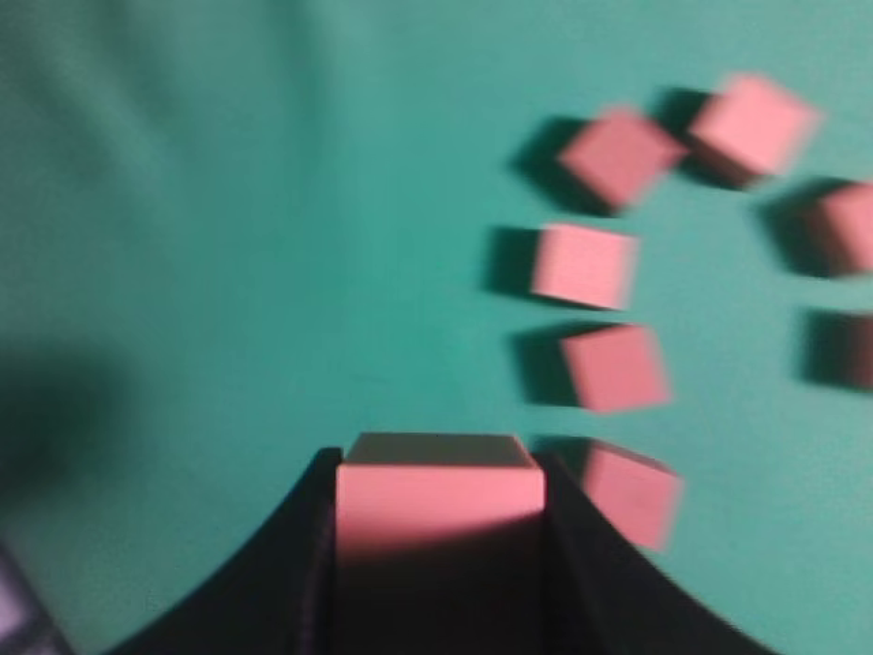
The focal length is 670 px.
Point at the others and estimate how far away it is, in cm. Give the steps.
Location: (585, 266)
Edges: (576, 303), (591, 228)
Size in pixels = sqrt((591 - 576)^2 + (303 - 228)^2) = 76 px
Actual size ≈ 2.9 cm
Depth = focal length * actual size / size in pixels = 670 * 2.9 / 76 = 25.6 cm
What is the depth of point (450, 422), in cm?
28.9
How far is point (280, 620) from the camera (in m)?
0.070
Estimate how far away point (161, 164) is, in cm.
31.7
